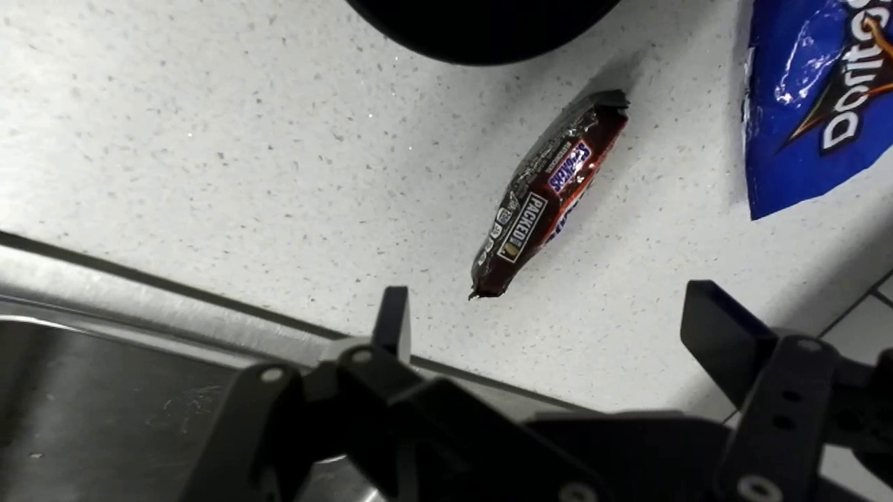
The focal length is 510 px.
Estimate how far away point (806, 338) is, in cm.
12.1
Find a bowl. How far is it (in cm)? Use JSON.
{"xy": [484, 28], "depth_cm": 16.6}
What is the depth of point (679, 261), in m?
0.32
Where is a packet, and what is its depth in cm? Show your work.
Location: (551, 187)
Edges: (478, 296), (607, 91)
Apparent size = √((607 − 478)² + (296 − 91)²) = 242 px
Real size ≈ 11.6 cm
Depth = focal length × real size / apparent size = 510 × 11.6 / 242 = 24.4 cm
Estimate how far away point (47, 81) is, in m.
0.19
